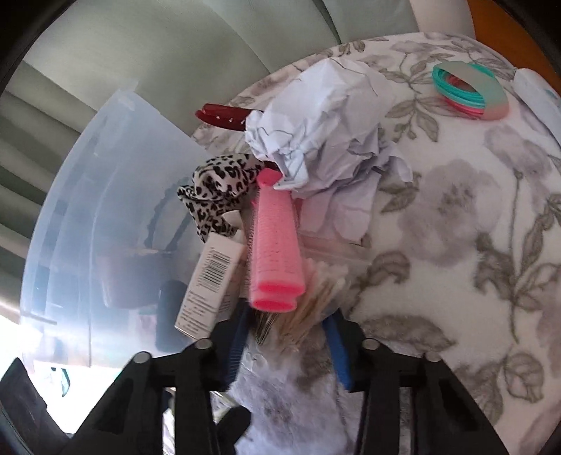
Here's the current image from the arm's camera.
Q1. Compared with the bin at (105, 217), is the pink roller at (277, 245) closer to the camera?
(A) Yes
(B) No
A1. A

Q2. how far away is the white box at (209, 284) from the camera in this shot
(A) 22 cm
(B) 12 cm
A2. B

Q3. Determine whether the spot at (219, 79) is located at a distance greater than 10 cm from the camera.
(A) No
(B) Yes
A3. B

Q4. What distance is the cloth at (456, 228) from the camera at?
(A) 9 cm
(B) 2 cm
(C) 19 cm
(D) 4 cm
A4. A

